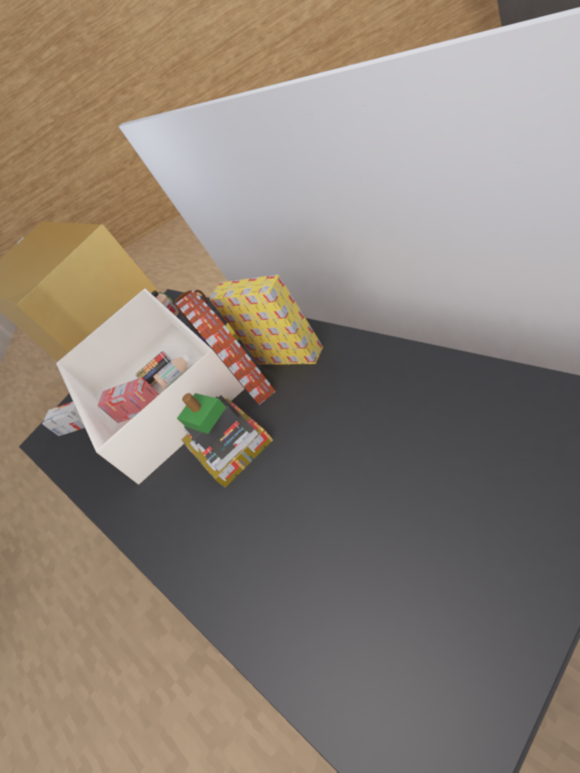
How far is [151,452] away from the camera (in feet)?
4.68

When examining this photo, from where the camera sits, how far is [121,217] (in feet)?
15.64

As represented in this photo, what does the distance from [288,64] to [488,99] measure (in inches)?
147.91

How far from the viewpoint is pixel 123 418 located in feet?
5.46

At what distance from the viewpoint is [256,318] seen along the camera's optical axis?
1358 millimetres

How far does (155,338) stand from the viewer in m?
1.93

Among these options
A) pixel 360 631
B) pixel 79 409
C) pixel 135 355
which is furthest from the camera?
pixel 135 355

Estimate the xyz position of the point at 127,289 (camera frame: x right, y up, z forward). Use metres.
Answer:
(-0.877, 0.523, 2.783)

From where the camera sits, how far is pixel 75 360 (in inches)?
71.37

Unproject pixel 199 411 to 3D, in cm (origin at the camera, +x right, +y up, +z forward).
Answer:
(-22.1, -6.2, 126.3)

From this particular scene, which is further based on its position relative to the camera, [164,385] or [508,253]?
[164,385]

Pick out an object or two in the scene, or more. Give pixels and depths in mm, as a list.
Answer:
- box (203,415): 1247 mm

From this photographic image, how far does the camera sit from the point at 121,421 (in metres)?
1.68

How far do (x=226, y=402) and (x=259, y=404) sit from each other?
3.75 inches

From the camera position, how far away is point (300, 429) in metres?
1.29

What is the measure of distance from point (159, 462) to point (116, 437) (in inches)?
6.19

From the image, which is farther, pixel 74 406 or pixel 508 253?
pixel 74 406

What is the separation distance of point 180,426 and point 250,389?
230 mm
